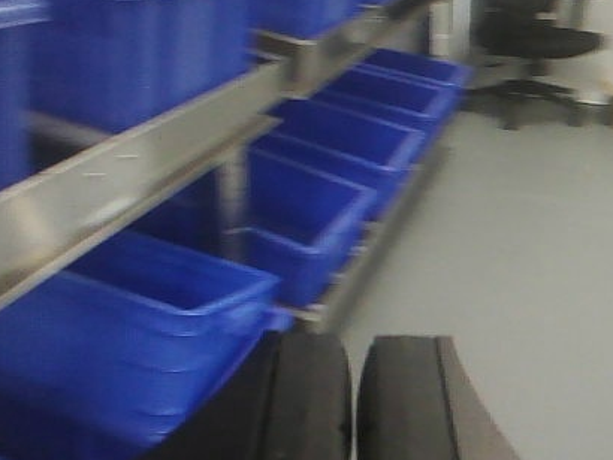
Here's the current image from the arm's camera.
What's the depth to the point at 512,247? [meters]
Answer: 2.217 meters
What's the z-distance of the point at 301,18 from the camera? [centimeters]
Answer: 124.6 centimeters
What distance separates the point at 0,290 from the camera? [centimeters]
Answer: 64.5 centimeters
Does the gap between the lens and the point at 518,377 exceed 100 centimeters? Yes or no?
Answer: yes
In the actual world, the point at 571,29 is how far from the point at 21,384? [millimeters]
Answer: 3036 millimeters
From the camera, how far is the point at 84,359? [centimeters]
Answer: 96.5 centimeters
